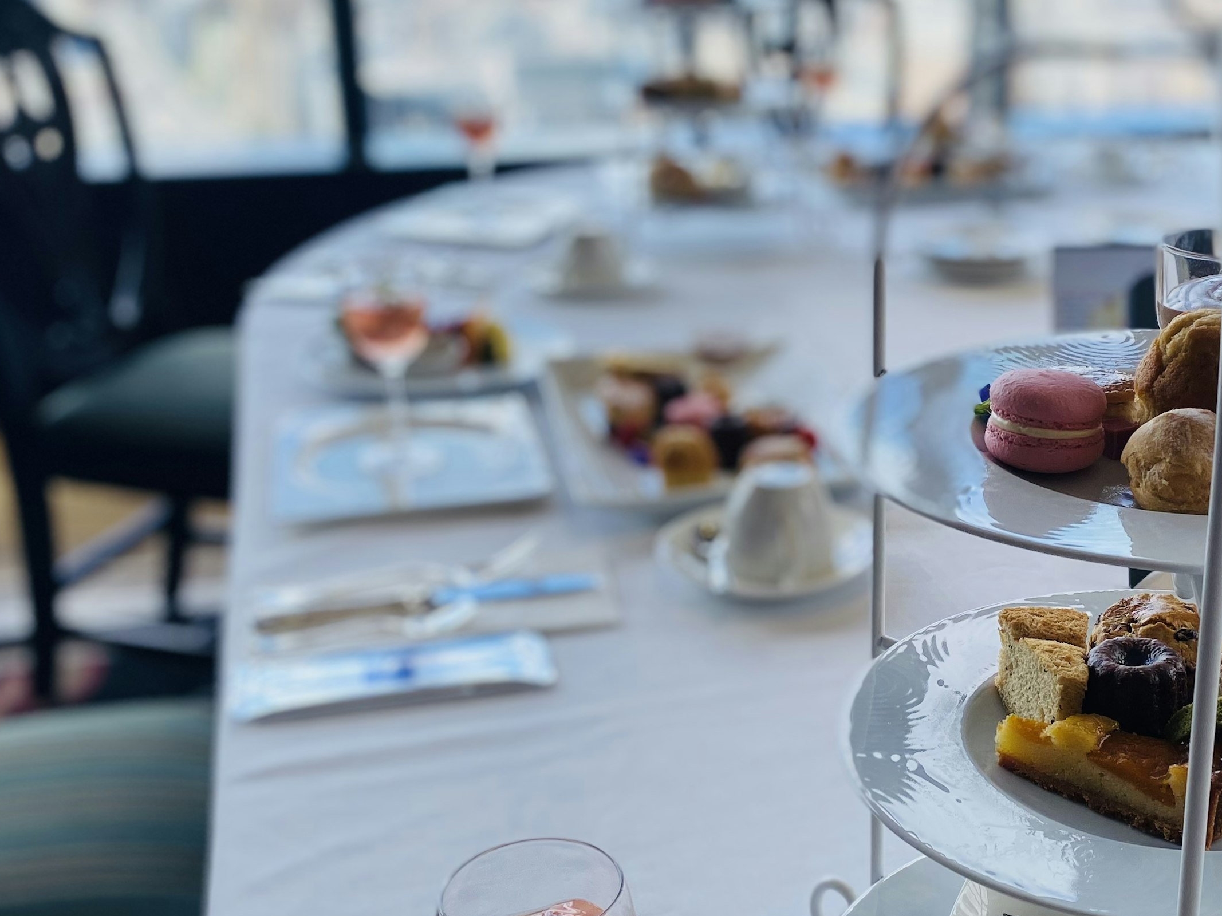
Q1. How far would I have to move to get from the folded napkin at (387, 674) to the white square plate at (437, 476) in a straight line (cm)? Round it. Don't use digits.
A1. Thirty-one centimetres

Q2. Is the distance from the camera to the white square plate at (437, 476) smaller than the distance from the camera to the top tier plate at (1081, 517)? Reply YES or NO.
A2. NO

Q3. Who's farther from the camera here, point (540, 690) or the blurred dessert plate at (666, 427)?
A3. The blurred dessert plate at (666, 427)

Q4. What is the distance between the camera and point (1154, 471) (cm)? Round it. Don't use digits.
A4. Eighty-seven centimetres

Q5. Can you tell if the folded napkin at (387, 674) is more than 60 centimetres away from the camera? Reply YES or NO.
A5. YES

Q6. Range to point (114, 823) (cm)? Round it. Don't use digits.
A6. One hundred forty-five centimetres

